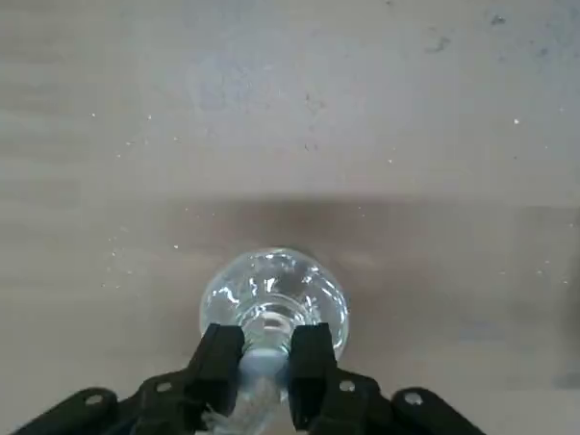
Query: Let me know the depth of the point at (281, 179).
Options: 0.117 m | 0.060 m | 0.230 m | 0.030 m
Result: 0.230 m
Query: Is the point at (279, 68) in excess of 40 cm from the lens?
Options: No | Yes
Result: No
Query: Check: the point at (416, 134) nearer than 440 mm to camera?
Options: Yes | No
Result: Yes
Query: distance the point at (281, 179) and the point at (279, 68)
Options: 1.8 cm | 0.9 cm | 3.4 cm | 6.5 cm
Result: 6.5 cm
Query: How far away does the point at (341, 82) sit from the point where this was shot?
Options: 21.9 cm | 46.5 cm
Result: 21.9 cm
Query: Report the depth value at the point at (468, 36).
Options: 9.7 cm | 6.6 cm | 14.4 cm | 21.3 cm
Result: 21.3 cm
